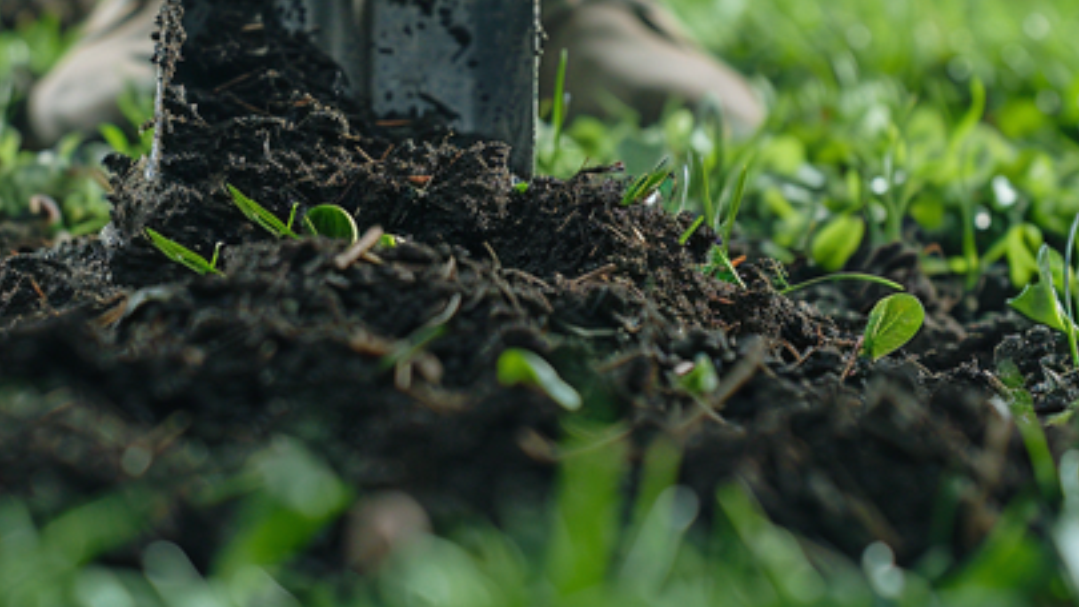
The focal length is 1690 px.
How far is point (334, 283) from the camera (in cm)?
76.9
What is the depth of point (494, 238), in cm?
83.2
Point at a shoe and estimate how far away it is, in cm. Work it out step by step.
Location: (632, 54)
Edge pixels: (542, 1), (760, 123)
Span in the image = √((760 − 542)² + (123 − 1)²) = 250 px
Real span ≈ 15.8 cm
Distance from the camera = focal length × real span ÷ span in the image = 1690 × 15.8 ÷ 250 = 106.8 cm
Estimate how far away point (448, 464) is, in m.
0.725
